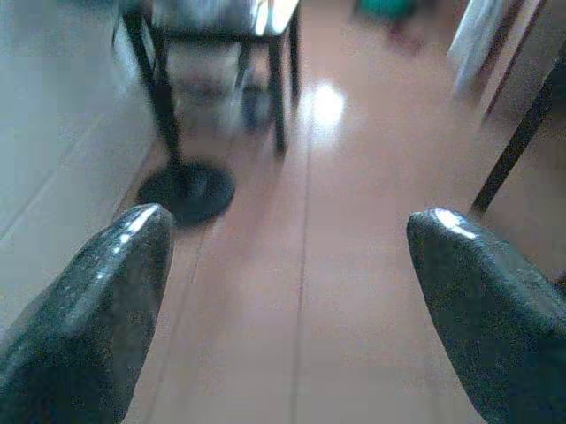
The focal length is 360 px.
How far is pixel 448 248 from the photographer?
3.15 inches

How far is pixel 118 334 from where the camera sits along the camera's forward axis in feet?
0.220

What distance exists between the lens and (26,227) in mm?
708

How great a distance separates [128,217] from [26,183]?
0.769 meters

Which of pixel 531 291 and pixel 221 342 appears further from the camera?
pixel 221 342

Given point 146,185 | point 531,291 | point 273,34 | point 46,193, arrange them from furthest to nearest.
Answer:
point 146,185, point 273,34, point 46,193, point 531,291

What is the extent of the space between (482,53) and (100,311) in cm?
155.2

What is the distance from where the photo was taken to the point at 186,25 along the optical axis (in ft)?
2.961

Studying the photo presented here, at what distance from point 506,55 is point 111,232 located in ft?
4.659

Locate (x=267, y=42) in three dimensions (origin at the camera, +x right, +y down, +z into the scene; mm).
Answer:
(-41, -418, 906)

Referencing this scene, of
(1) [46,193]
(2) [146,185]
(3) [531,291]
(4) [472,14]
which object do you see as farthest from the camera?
(4) [472,14]

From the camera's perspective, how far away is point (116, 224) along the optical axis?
85 mm

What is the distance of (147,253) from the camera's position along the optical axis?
8.0 centimetres

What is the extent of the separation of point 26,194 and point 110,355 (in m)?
0.794

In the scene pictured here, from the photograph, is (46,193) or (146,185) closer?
(46,193)

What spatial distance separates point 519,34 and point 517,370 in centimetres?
136.5

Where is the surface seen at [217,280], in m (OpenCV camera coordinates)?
(-0.161, 0.178, 0.885)

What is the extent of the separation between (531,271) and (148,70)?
2.860 feet

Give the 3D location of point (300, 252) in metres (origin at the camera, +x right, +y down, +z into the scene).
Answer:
(0.043, 0.114, 0.932)

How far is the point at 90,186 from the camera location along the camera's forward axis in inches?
35.14

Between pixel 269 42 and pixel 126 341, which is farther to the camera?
pixel 269 42

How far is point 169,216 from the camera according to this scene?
0.319ft

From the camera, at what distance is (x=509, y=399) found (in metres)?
0.065
